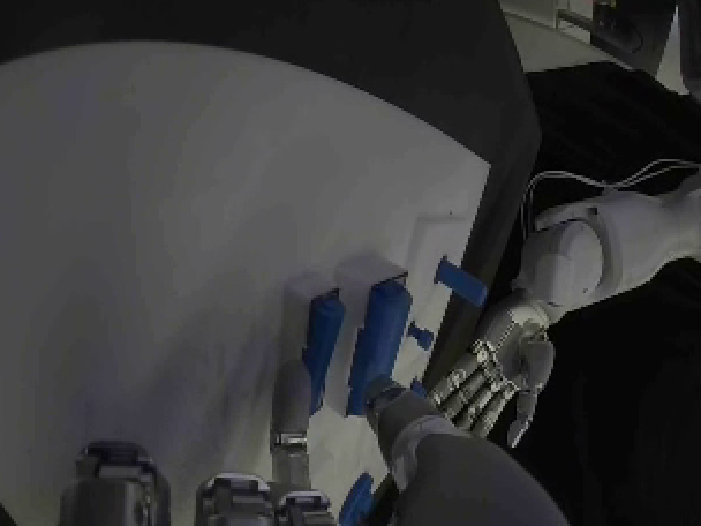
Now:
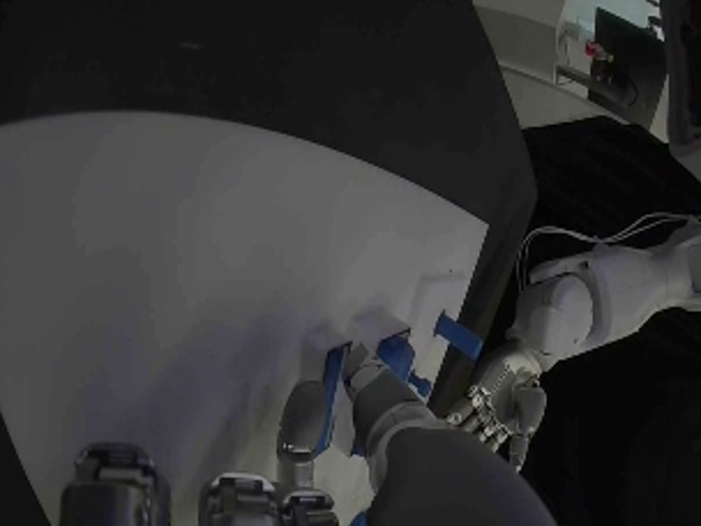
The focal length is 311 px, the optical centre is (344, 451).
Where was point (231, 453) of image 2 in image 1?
[212, 421]
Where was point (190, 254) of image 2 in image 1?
[146, 204]
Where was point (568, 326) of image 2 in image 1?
[577, 275]
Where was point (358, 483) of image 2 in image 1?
[359, 443]
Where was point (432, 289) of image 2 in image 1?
[431, 231]
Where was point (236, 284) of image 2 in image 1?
[204, 233]
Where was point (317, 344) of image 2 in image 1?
[300, 293]
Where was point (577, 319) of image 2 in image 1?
[586, 268]
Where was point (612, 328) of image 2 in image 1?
[622, 278]
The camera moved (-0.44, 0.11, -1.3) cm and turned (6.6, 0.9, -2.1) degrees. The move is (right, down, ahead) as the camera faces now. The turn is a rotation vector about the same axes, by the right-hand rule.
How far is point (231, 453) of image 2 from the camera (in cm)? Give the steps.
Same point in image 1: (212, 421)
Lens distortion: small
Without the rotation = (212, 421) rotated by (-6.6, -0.9, 2.1) degrees = (207, 452)
Shift in x = 207 - 231 = -24 px
Pixels from centre = 207 - 344 = -137 px
Depth = (focal length * move right - pixels from centre * move ahead) / shift = (311 * (-0.44) - (-137) * (-1.3)) / (-24) = (-136.84 - 178.1) / (-24) = -314.94 / (-24) = 13.1 cm
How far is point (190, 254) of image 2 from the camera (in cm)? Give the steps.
Same point in image 1: (146, 204)
Lens distortion: too large to triangulate
Depth ~ 7.8 cm
